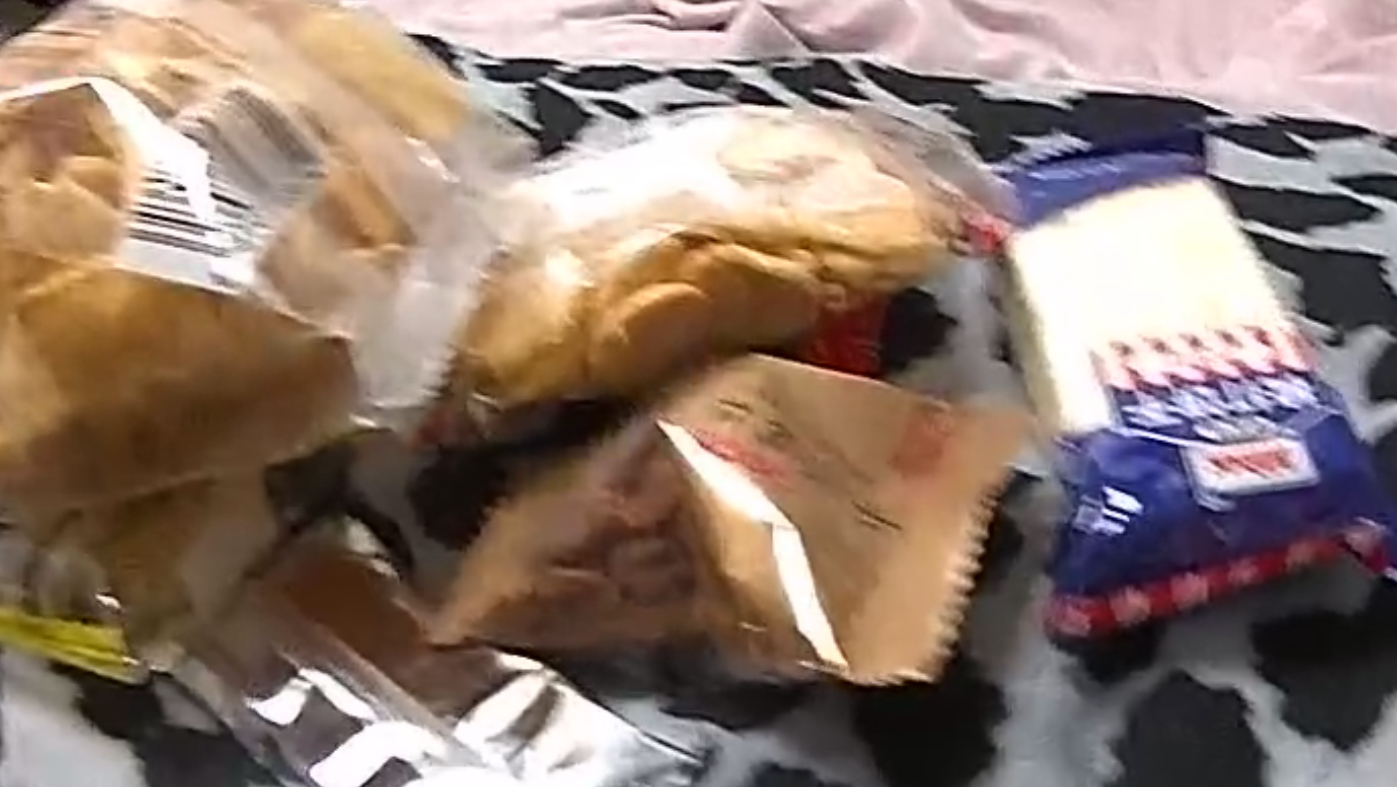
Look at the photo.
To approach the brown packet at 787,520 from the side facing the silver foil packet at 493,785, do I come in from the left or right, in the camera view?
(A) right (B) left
(B)
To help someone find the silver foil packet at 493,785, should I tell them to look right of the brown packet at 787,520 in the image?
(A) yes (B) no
(B)
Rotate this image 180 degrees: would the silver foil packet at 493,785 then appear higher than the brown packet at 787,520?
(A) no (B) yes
(B)
